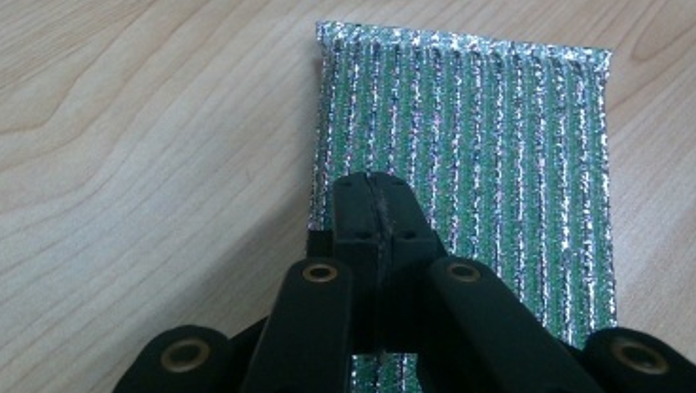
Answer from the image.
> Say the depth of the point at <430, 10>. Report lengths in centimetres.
I'd estimate 15.1 centimetres.
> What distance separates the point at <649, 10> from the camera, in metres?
Close to 0.163 metres.
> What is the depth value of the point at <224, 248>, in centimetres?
12.1 centimetres.
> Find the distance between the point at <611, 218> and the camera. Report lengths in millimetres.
About 139 millimetres.
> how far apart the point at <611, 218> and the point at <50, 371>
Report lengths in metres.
The distance is about 0.175 metres.
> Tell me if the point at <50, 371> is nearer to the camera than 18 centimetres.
yes
